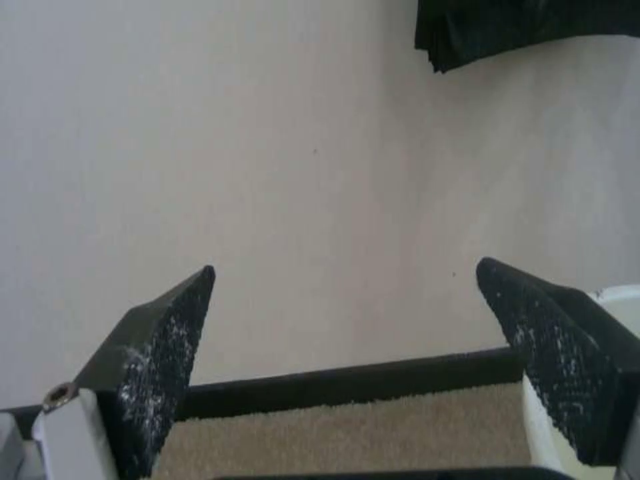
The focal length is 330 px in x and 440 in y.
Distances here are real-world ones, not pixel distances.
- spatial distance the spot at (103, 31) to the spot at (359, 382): 0.51 m
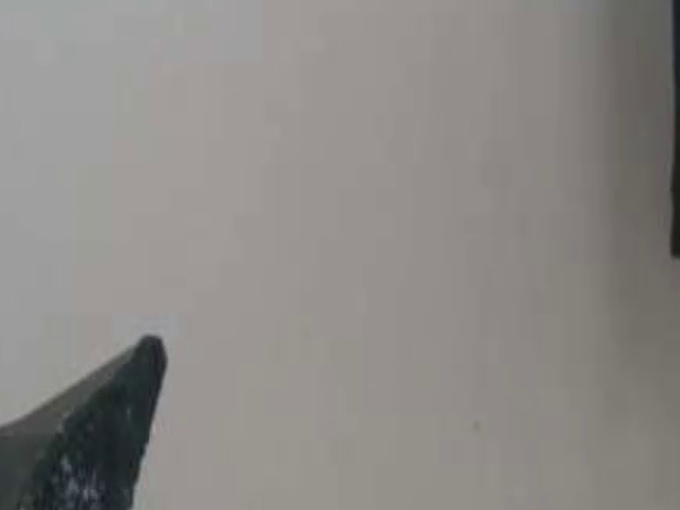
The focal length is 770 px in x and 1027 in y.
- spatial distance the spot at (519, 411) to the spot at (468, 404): 0.03 m
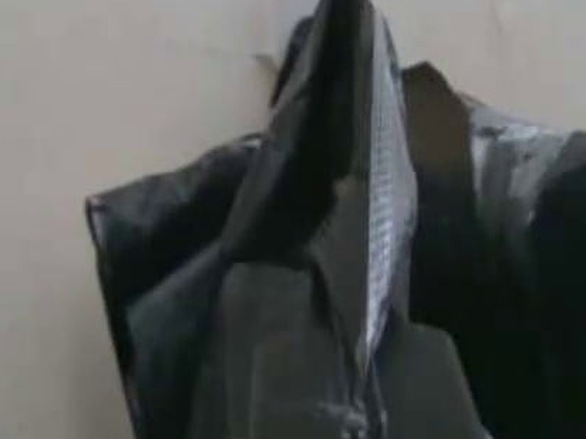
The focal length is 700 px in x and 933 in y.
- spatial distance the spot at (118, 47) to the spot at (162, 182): 0.06 m
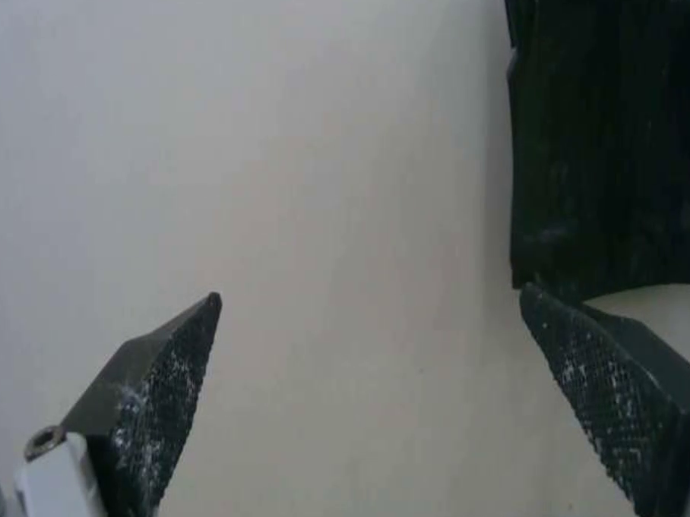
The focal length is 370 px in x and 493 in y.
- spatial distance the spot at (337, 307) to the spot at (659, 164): 0.39 m
